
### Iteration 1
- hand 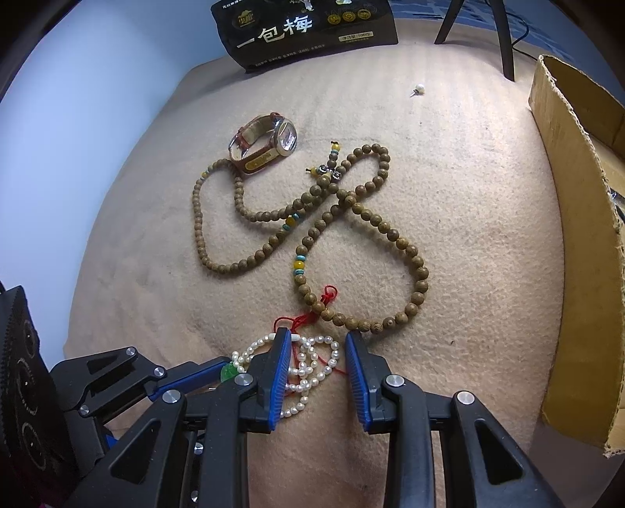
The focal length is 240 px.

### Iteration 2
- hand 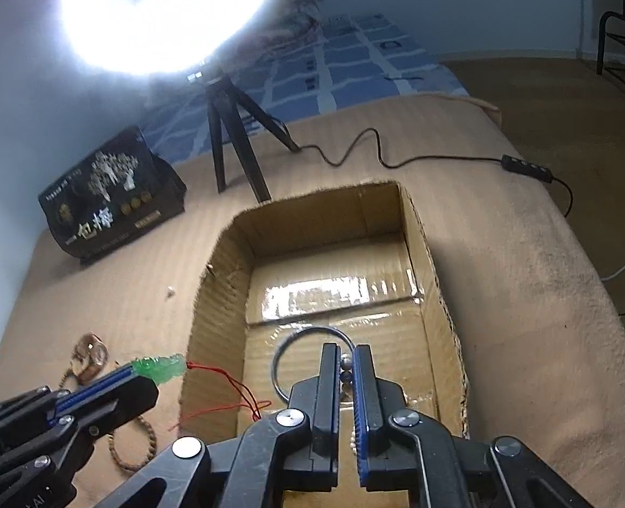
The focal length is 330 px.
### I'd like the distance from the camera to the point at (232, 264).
Roughly 0.307 meters.

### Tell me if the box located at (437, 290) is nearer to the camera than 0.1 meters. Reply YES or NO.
NO.

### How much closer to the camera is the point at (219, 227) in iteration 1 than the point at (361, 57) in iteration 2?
0.591 meters.

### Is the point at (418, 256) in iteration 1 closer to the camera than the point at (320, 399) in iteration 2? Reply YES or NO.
NO.

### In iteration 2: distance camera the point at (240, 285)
Roughly 0.313 meters.

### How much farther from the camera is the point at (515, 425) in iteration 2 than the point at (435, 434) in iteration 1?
0.088 meters.

